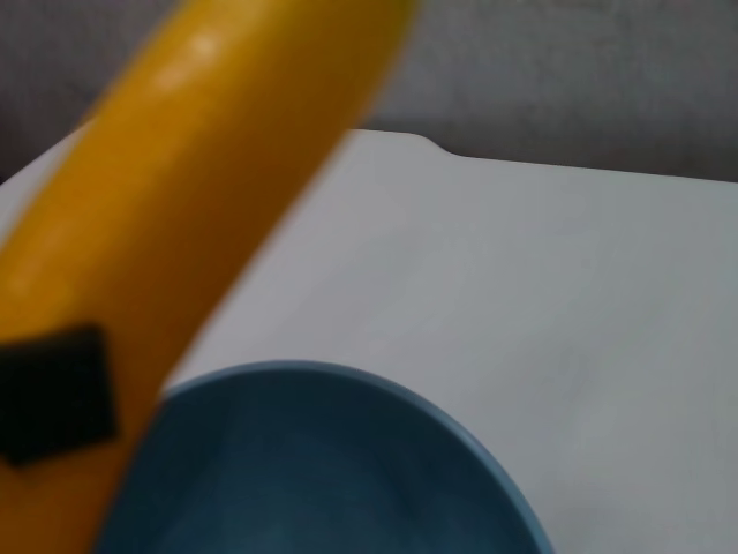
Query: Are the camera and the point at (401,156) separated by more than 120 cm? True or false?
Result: False.
